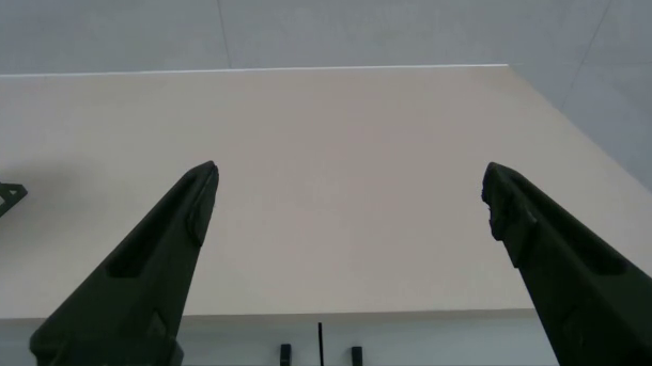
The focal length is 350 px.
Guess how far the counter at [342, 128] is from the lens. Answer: 53.9 cm
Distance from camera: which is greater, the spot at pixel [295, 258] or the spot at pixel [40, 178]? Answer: the spot at pixel [40, 178]
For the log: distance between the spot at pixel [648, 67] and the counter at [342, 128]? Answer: 80.7 cm
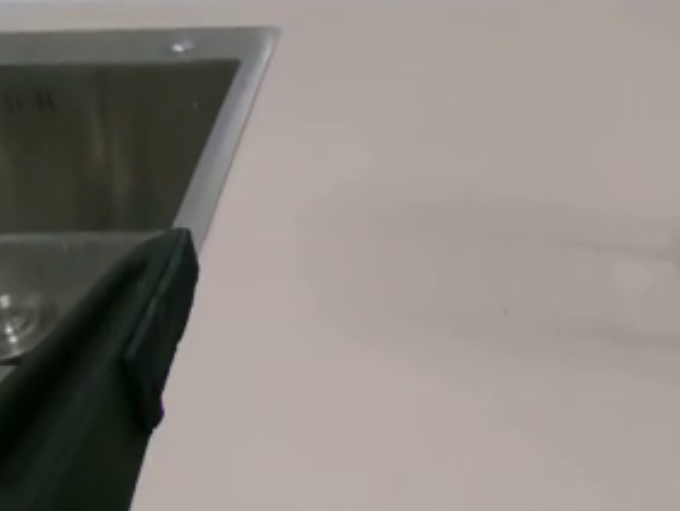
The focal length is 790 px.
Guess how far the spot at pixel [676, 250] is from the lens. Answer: 43.0 cm
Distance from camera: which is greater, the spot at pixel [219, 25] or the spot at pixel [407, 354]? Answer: the spot at pixel [219, 25]
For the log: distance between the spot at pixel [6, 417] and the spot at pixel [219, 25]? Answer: 66.7 cm
